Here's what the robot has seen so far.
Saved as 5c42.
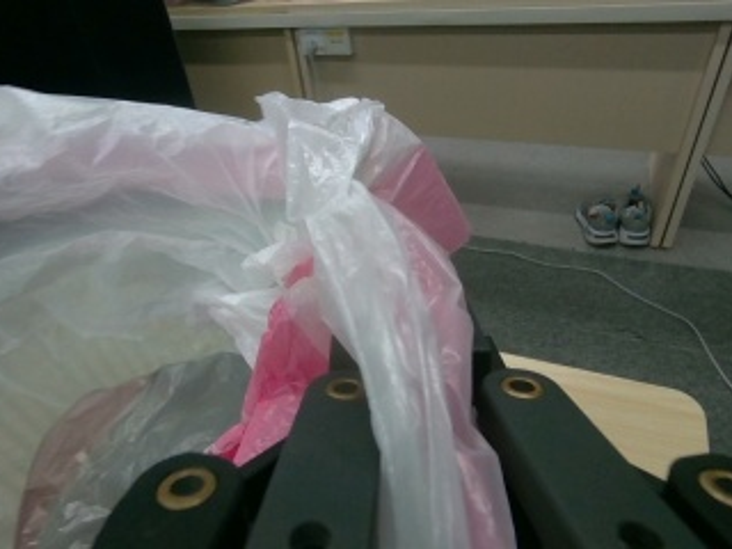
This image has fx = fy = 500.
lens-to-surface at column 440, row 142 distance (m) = 2.3
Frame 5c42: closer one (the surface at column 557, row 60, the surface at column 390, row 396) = surface at column 390, row 396
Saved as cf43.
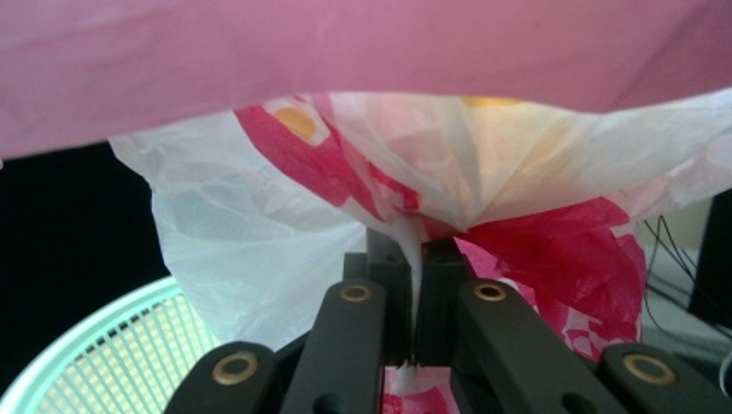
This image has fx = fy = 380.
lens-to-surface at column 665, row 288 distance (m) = 1.7
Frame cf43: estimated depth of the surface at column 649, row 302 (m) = 1.6
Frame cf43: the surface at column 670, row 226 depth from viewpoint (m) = 1.3
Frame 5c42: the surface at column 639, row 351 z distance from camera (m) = 1.3
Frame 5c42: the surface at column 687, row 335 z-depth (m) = 1.3
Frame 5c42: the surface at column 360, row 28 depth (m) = 1.5
